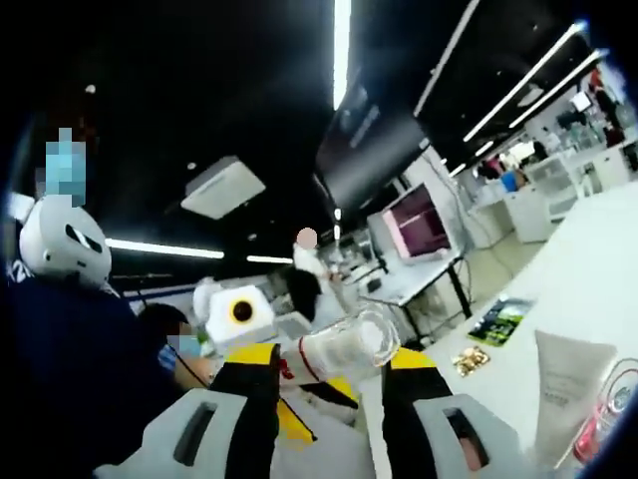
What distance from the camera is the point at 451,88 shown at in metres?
2.440

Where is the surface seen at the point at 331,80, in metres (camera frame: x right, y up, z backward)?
(-0.005, 1.841, -1.753)

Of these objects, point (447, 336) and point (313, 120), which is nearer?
point (447, 336)

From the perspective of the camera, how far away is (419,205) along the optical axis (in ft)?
2.087

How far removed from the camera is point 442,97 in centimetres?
268.1

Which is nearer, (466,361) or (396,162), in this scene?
(466,361)

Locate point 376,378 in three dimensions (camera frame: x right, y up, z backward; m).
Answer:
(0.103, -0.297, -0.418)

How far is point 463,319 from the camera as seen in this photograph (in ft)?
5.277

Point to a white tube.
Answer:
[573,384]

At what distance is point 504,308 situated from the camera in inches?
13.71

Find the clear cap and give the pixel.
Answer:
[349, 344]

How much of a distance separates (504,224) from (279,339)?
154.02 inches

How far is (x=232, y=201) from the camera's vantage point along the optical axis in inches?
108.53

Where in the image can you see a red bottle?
(611, 412)

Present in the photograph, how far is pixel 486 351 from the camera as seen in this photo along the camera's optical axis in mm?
279

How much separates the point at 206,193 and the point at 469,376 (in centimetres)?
282.6

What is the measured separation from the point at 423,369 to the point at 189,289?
5.411 m

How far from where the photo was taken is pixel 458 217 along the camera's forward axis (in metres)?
3.150

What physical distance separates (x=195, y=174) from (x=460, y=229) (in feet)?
13.375

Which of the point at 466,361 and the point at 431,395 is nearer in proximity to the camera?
the point at 431,395
